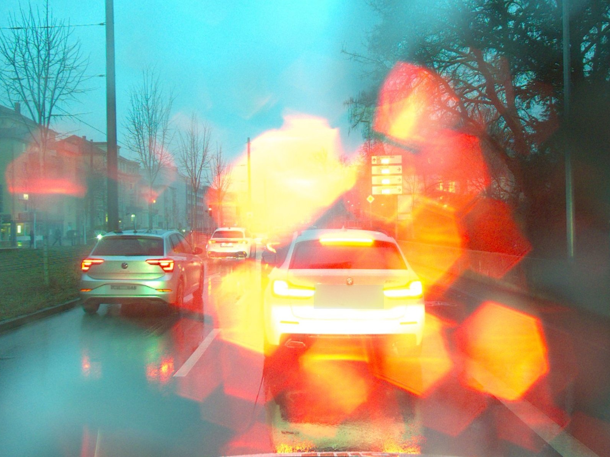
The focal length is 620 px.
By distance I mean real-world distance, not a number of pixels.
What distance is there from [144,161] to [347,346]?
64.4ft

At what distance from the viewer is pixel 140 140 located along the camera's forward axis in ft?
79.9

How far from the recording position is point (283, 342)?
636cm

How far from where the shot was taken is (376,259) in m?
6.38

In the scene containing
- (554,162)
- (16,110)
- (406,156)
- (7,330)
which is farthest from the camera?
(406,156)

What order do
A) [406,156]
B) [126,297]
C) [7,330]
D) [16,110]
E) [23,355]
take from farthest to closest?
[406,156], [16,110], [126,297], [7,330], [23,355]

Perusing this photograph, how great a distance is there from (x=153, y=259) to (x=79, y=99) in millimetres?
5809

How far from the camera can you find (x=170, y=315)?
10.3m

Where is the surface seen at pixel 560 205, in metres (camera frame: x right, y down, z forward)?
(6.18, -0.53, 14.76)

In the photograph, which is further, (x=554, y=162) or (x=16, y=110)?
(x=554, y=162)

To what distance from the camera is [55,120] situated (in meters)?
14.2

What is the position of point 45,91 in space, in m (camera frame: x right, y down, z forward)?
(-5.74, -2.89, 13.75)

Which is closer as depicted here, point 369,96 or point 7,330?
point 7,330

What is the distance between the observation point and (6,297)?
12.5 meters

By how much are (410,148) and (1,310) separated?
28.5m

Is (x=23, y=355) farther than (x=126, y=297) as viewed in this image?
No

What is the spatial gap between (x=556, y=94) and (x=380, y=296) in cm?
1014

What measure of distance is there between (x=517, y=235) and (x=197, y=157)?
2072 centimetres

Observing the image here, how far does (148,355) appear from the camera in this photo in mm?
10176

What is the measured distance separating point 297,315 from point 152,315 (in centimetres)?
475

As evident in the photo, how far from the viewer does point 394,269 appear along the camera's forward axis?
6391mm

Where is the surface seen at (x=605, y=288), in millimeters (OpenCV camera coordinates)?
(4713, 894, 9573)

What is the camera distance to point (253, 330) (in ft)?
20.4
